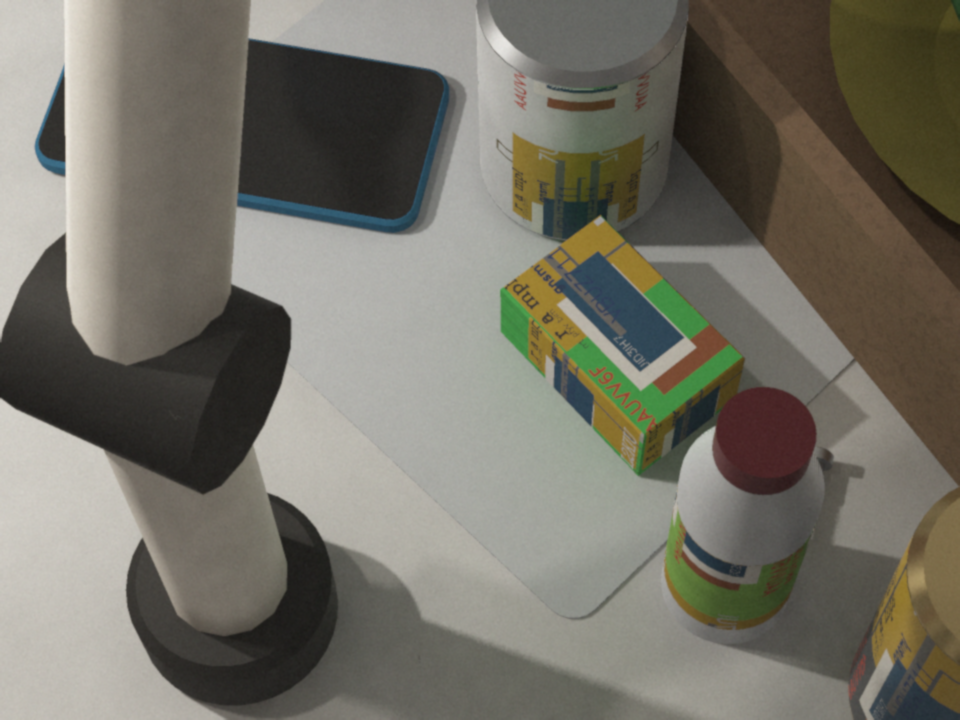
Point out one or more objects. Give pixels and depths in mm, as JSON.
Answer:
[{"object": "bottle", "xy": [743, 517], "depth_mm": 602}]

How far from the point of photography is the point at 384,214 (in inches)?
29.96

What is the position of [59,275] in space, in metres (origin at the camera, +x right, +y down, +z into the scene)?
(-0.107, -0.022, 0.503)

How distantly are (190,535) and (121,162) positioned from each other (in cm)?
16.1

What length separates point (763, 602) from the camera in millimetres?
656

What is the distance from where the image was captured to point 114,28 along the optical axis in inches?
16.73

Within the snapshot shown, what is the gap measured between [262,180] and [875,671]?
0.305 metres

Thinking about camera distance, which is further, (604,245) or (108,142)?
(604,245)

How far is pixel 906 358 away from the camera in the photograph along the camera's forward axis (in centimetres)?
69.9

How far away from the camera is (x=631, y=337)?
2.313 feet

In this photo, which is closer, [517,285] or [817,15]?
[517,285]

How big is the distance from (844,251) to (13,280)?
0.316m

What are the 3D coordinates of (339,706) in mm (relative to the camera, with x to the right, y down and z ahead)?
(-49, 120, 682)

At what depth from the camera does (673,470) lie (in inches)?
28.31

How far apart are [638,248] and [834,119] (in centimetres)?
9.8

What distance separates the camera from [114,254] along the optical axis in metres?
0.470

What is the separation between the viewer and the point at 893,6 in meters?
0.794

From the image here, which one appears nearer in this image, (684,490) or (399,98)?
(684,490)
